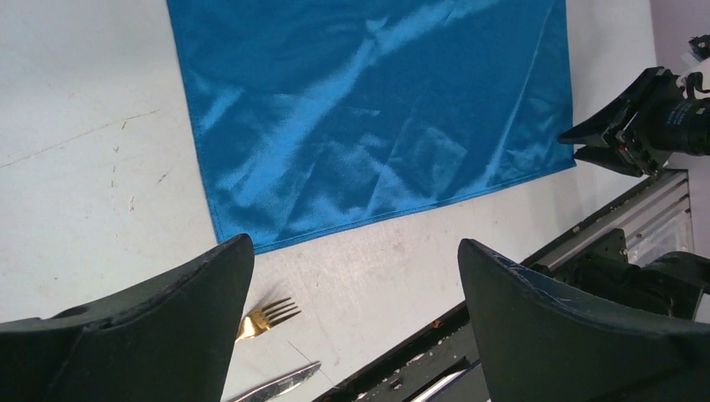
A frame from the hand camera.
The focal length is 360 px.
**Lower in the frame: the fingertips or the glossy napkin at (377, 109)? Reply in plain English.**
In the frame, the fingertips appear lower than the glossy napkin at (377, 109).

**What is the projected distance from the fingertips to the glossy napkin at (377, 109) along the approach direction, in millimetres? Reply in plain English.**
226 millimeters more.

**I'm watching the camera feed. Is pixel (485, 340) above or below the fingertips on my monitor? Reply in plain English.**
In the picture, pixel (485, 340) is below the fingertips.

